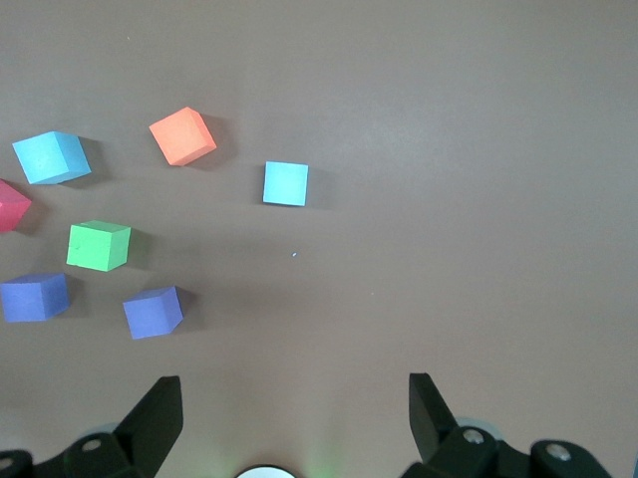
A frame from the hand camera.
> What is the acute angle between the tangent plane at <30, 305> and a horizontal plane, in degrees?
11 deg.
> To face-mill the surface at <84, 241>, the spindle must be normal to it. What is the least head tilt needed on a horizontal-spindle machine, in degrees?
88 deg.
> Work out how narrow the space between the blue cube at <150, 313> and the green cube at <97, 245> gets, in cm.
5.0 cm.
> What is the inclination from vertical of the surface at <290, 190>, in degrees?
89 deg.
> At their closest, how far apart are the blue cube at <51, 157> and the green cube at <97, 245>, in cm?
6.5 cm.
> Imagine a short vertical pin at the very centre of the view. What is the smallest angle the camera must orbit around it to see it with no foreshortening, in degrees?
81 deg.
